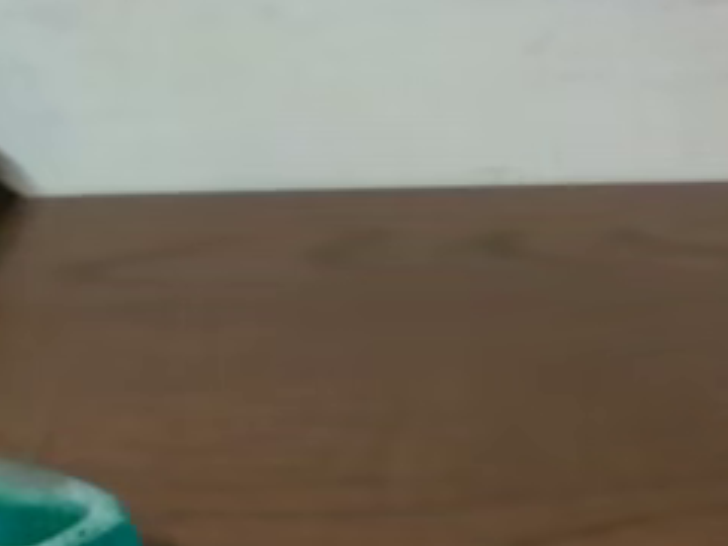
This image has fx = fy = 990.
what is distance of the spot at (580, 423) to the camera
Use a full sentence.
The picture puts the spot at (580, 423) at a depth of 0.391 m.
what is distance of the spot at (492, 465) to the camera
Use a full sentence.
The picture puts the spot at (492, 465) at a depth of 0.367 m.
what is distance of the spot at (432, 162) to the camera
Use a full sentence.
The picture puts the spot at (432, 162) at a depth of 0.587 m.
what is distance of the spot at (726, 74) to the camera
Use a full sentence.
The picture puts the spot at (726, 74) at a depth of 0.573 m.
what is distance of the spot at (687, 238) to the camera
Use a full sentence.
The picture puts the spot at (687, 238) at a depth of 0.533 m.
